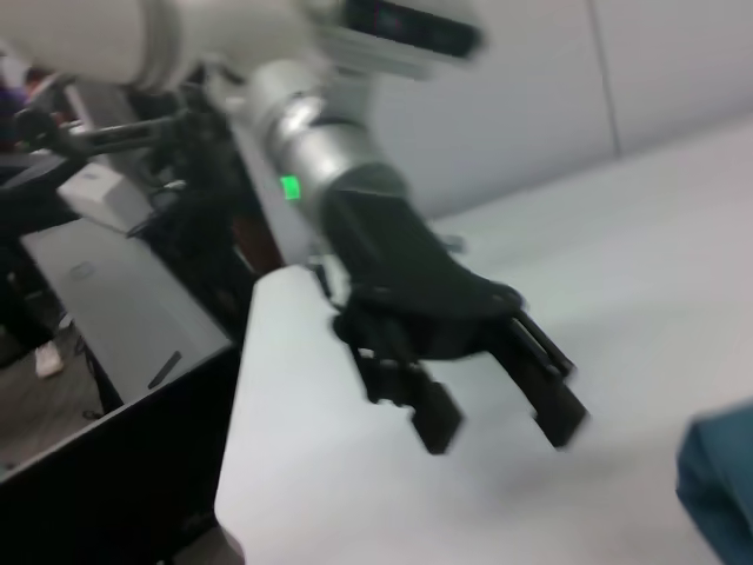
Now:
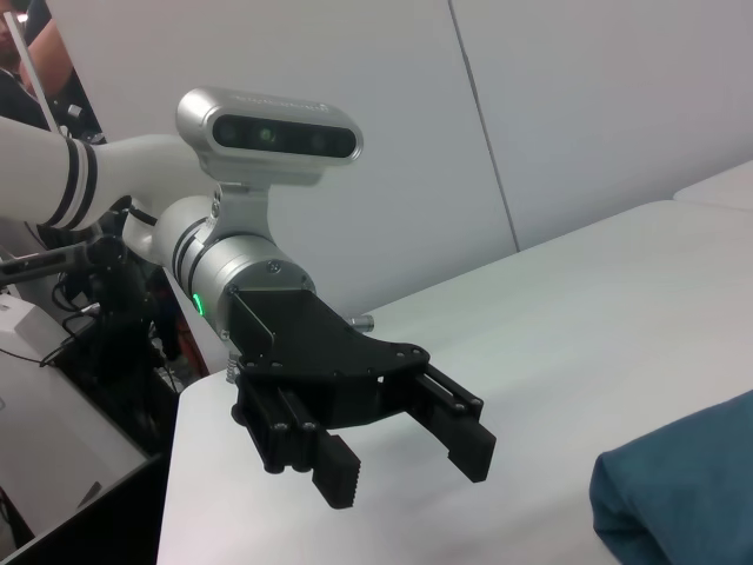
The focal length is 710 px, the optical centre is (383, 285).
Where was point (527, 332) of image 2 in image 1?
[620, 258]
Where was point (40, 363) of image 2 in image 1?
[127, 234]
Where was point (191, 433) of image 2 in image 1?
[264, 328]
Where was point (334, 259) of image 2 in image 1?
[418, 160]
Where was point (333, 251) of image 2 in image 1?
[418, 151]
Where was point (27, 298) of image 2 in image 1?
[116, 168]
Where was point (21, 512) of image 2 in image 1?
[108, 371]
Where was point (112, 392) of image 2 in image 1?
[193, 267]
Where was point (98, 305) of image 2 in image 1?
[182, 182]
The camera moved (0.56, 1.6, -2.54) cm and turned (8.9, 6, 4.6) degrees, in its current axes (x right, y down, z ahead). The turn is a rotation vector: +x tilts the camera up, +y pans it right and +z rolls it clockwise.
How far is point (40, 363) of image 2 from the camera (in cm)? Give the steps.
In image 1: (127, 234)
Lens distortion: small
Without the rotation = (127, 234) rotated by (-8.9, -6, -4.6) degrees = (39, 370)
Shift in y = 370 - 363 = 7 px, too small to triangulate
Depth by eye ≈ 172.0 cm
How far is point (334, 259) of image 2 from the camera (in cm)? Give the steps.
In image 1: (418, 160)
Lens distortion: small
Without the rotation = (418, 160) rotated by (-8.9, -6, -4.6) degrees = (338, 272)
Shift in y = 272 - 259 = 13 px
Pixels from centre = 272 - 285 = -13 px
Depth = (focal length * move down - pixels from centre * move ahead) / shift = (710 * 1.6 - (-13) * (-2.54)) / 13 = (1136 - 33.02) / 13 = 1102.98 / 13 = 84.8 cm
